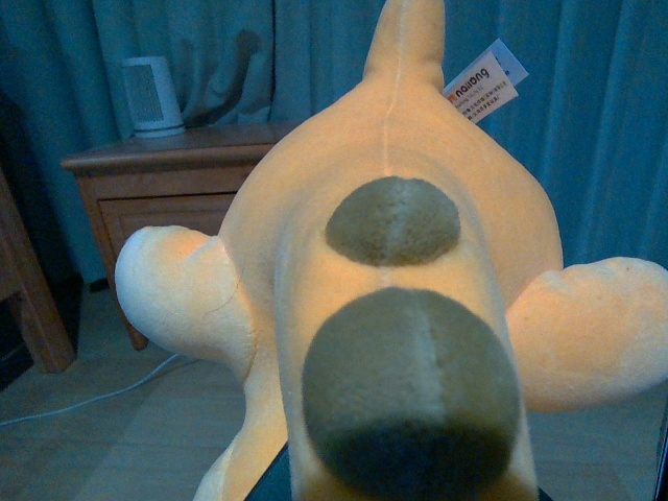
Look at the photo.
How far is the yellow-orange plush animal at (396, 312) from me, looking through this camera, in mm? Don't use digits.
sixty-one millimetres
The spot at (415, 32) vs the spot at (389, 220), which is nearer the lens?
the spot at (389, 220)
For the log: distance between the spot at (415, 32) and the yellow-orange plush animal at (396, 312), in mm? Don't use digits.
one hundred eighteen millimetres
Going by depth from the camera, is the spot at (245, 287) the nearer one relative to the spot at (595, 36)? True or false?
true
